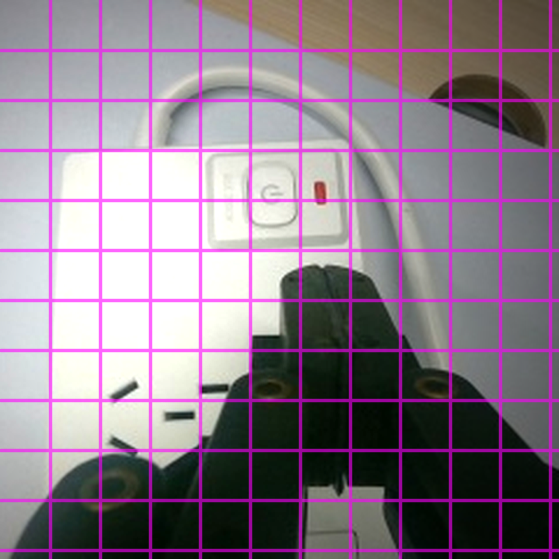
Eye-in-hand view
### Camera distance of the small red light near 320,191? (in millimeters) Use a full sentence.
From where the picture was taken, the small red light near 320,191 is about 143 mm away.

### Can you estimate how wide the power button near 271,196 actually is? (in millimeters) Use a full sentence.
The power button near 271,196 has a width of 14 mm.

